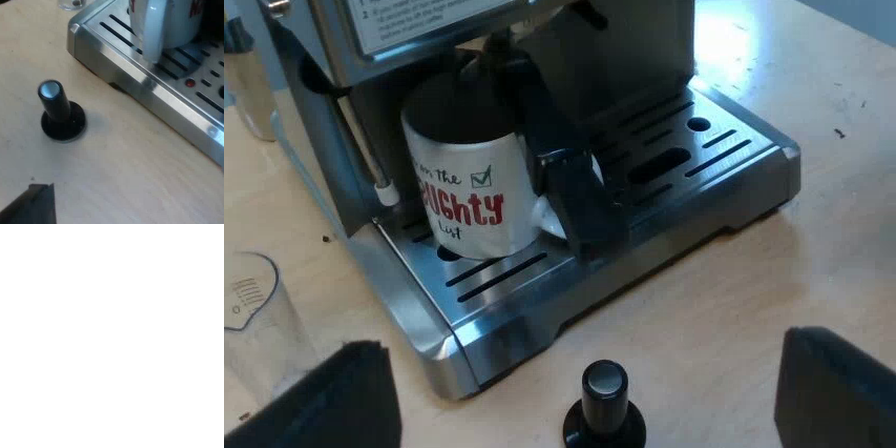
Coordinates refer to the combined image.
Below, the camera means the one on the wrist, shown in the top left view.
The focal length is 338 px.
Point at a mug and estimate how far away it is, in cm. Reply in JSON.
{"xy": [180, 14], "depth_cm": 32.8}
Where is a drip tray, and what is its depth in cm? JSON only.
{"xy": [141, 92], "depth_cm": 36.5}
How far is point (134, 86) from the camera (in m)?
0.37
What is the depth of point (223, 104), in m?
0.34
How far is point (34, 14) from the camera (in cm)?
47.5
